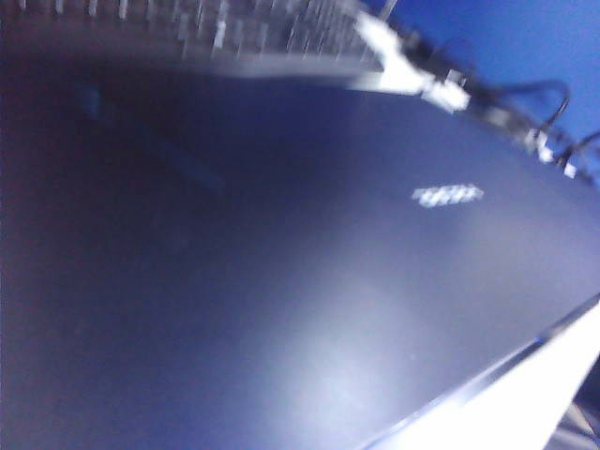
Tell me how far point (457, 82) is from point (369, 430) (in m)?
0.50

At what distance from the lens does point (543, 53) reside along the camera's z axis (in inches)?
24.78

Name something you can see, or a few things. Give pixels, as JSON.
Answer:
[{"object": "lid", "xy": [282, 281]}]

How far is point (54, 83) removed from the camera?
220 millimetres

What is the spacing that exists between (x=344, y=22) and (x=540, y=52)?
351 mm

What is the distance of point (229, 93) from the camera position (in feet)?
0.96

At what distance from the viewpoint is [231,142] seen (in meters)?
0.25

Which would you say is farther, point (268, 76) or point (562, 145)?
point (562, 145)

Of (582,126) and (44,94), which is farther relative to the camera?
(582,126)

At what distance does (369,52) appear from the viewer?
0.45 metres

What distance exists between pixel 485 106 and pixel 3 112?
21.03 inches

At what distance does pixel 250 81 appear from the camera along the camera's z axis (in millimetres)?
319

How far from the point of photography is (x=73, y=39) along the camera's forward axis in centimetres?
23.8

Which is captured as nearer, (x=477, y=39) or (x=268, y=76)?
(x=268, y=76)

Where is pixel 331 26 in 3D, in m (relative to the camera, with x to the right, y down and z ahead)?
(0.024, -0.205, 0.438)

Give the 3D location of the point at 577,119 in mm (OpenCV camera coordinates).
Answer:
(387, -153, 615)

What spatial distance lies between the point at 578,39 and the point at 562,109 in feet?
0.31

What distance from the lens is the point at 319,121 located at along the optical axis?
0.32 metres
